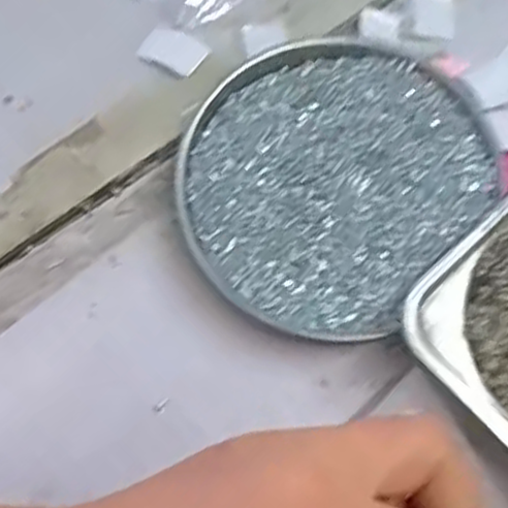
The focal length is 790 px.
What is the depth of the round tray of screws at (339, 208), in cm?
34.4
